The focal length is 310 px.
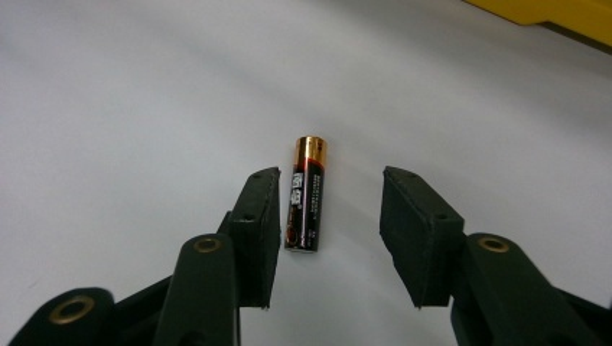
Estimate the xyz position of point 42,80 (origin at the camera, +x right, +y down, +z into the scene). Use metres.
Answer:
(-0.143, -0.051, 0.170)

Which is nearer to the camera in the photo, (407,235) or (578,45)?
(407,235)

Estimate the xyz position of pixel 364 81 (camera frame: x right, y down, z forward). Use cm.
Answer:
(3.0, -4.7, 15.9)

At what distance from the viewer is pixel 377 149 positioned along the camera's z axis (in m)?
0.147

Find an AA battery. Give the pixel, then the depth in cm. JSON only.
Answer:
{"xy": [306, 195], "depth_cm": 13.1}

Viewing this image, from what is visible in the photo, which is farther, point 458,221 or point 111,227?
point 111,227

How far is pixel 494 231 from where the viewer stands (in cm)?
13.3

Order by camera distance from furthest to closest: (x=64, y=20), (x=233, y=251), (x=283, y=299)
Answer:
(x=64, y=20), (x=283, y=299), (x=233, y=251)

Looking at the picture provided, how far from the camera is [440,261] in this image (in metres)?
0.073

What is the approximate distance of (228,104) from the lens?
0.522 ft

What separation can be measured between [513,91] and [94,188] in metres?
0.209

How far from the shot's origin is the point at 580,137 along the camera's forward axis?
5.67 inches

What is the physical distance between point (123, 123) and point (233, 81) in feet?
0.196

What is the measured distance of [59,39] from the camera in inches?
7.02

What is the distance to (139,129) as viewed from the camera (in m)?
0.157

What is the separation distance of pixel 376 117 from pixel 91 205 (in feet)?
0.464

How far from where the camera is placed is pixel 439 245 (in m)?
0.072

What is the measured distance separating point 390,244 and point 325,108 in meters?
0.082
